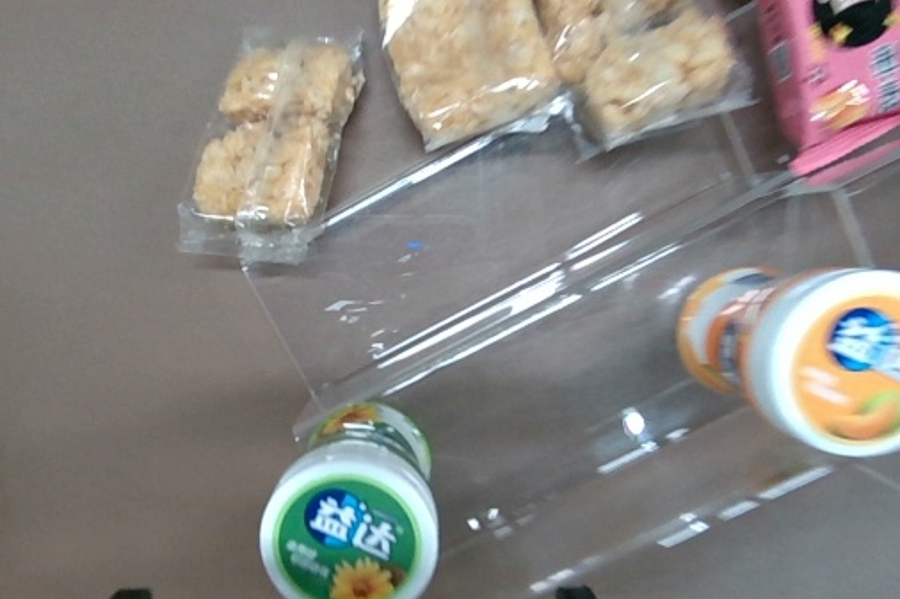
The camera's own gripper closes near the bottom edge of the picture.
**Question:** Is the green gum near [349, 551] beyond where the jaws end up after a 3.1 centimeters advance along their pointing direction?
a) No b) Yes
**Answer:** b

